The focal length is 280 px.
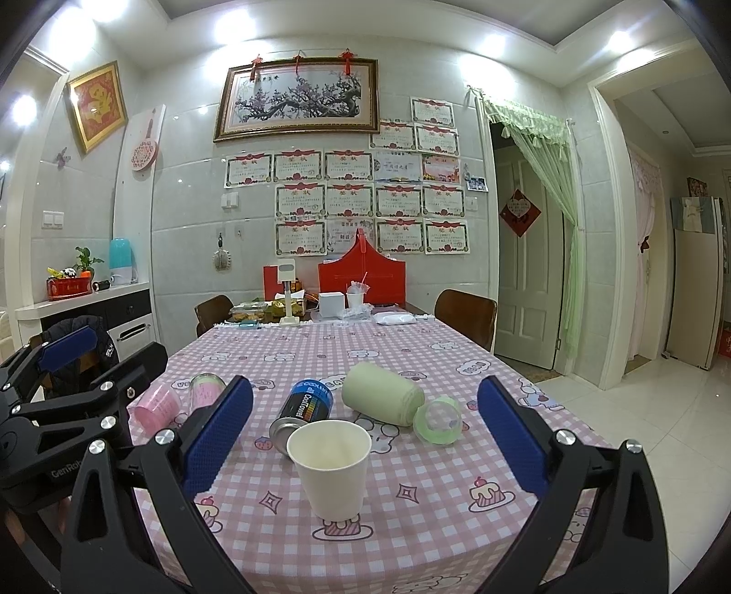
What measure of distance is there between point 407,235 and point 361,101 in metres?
0.864

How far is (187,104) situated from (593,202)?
117.30 inches

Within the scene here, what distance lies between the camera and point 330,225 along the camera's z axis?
1.475m

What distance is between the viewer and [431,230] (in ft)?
5.073

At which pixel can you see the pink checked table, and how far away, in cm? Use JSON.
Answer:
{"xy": [438, 498], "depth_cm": 23.3}

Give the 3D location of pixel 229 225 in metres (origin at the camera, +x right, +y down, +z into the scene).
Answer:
(-0.747, -0.405, 1.403)

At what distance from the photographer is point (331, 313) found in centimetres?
112.5

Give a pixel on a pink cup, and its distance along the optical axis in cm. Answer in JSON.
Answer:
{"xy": [157, 406], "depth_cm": 31.1}

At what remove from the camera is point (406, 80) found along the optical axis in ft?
4.539

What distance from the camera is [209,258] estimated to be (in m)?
1.413

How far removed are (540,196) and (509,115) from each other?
2.579 feet

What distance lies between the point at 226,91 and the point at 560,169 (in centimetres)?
237.7

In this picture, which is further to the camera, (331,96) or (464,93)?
(464,93)

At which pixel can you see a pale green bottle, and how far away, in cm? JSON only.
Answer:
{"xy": [381, 400], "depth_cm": 36.6}

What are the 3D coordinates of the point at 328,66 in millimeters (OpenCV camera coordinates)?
(-218, -1437, 1298)

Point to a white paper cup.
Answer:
(329, 468)

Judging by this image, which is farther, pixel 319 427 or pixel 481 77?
pixel 481 77

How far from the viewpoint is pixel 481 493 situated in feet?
0.751

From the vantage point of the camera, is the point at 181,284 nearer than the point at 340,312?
No

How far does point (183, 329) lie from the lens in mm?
1446

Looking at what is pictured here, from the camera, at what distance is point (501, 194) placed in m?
2.261

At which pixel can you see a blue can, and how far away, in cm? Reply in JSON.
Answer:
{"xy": [301, 409], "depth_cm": 31.5}
